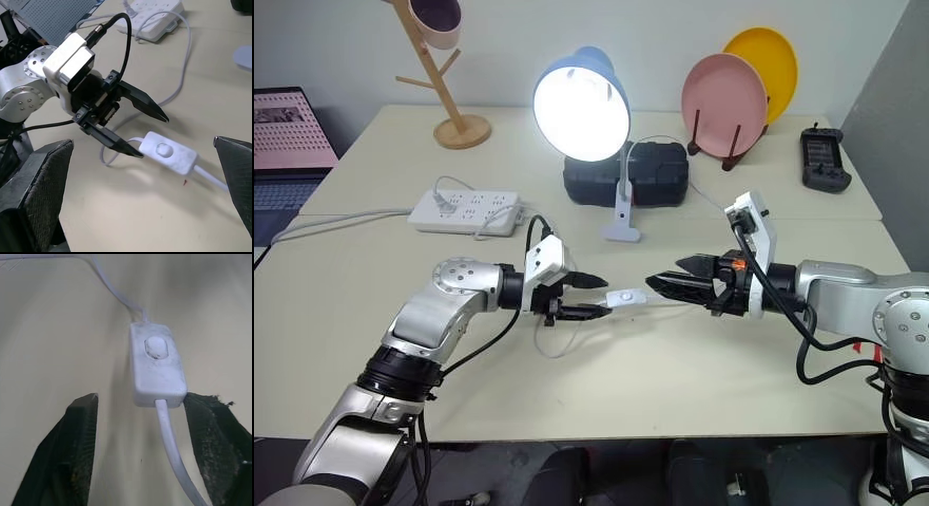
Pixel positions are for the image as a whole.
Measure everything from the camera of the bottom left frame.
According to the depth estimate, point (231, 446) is 62 millimeters from the camera.
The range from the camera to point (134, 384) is 101 millimeters.
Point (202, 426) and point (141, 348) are 52 millimeters apart.
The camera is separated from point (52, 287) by 256 millimeters.
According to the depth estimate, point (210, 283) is 274 millimeters from the camera.
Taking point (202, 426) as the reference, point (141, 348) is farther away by 32 millimeters.
